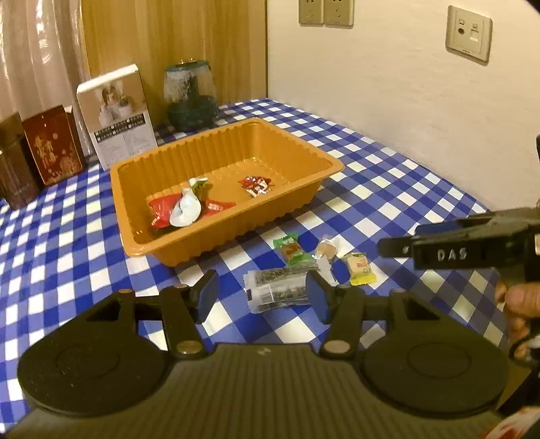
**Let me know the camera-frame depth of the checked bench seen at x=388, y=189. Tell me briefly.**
Close to 375 mm.

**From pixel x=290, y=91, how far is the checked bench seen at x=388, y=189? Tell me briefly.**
About 447 mm apart.

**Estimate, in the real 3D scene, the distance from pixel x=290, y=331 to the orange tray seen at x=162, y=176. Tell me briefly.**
Around 299 mm, point to point.

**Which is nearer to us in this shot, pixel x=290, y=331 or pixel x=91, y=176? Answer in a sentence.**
Pretty sure it's pixel x=290, y=331.

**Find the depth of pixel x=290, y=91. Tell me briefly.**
Maybe 668 mm.

